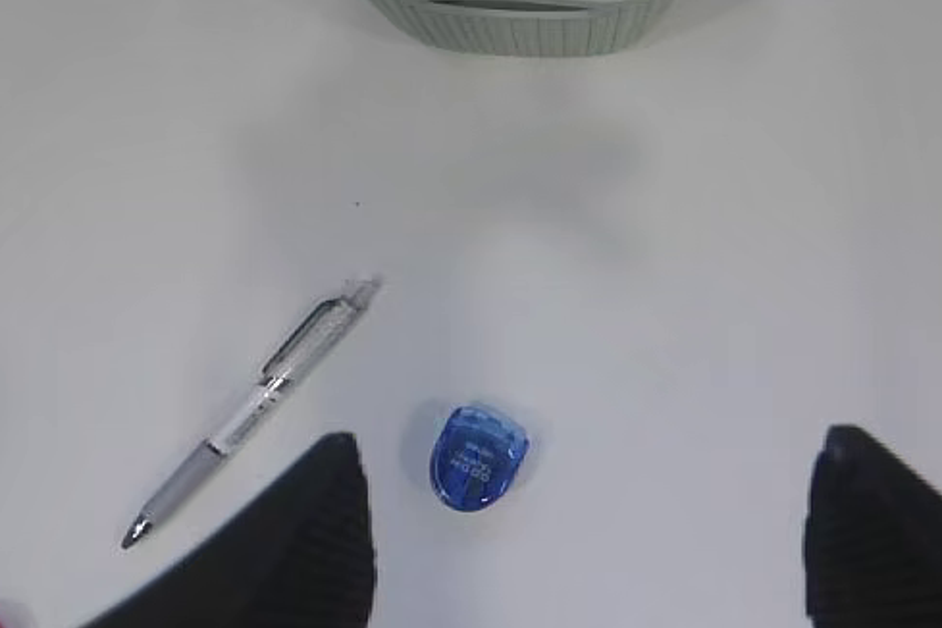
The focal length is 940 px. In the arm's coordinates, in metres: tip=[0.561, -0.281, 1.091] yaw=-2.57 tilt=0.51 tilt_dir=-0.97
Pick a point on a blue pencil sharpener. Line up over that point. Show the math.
Blue pencil sharpener: at (482, 444)
Going straight down, the gripper lands at: (581, 372)
Offset right in the image ≈ -0.042 m
Offset up in the image ≈ -0.029 m
Image right, in the arm's axes = (cos(yaw), sin(yaw)) = (cos(-2.57), sin(-2.57)) = (-0.841, -0.541)
Image up, in the arm's axes = (-sin(yaw), cos(yaw)) = (0.541, -0.841)
Move = offset right * image right + offset up * image up = -0.042 * (-0.841, -0.541) + (-0.029) * (0.541, -0.841) = (0.020, 0.047) m
New position = tip + move = (0.561, -0.281) + (0.020, 0.047) = (0.581, -0.234) m
Length of the move = sqrt(0.020^2 + 0.047^2) = 0.051 m
Lined up before moving (within 0.02 m)? 0.051 >= 0.02, so no
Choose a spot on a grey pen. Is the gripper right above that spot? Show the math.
Grey pen: at (332, 318)
Going straight down, the gripper lands at: (581, 372)
Offset right in the image ≈ -0.110 m
Offset up in the image ≈ 0.025 m
Image right, in the arm's axes = (cos(yaw), sin(yaw)) = (cos(-2.57), sin(-2.57)) = (-0.841, -0.541)
Image up, in the arm's axes = (-sin(yaw), cos(yaw)) = (0.541, -0.841)
Move = offset right * image right + offset up * image up = -0.110 * (-0.841, -0.541) + 0.025 * (0.541, -0.841) = (0.106, 0.038) m
New position = tip + move = (0.561, -0.281) + (0.106, 0.038) = (0.667, -0.243) m
Length of the move = sqrt(0.106^2 + 0.038^2) = 0.113 m
Lined up (within 0.02 m)? 0.113 >= 0.02, so no
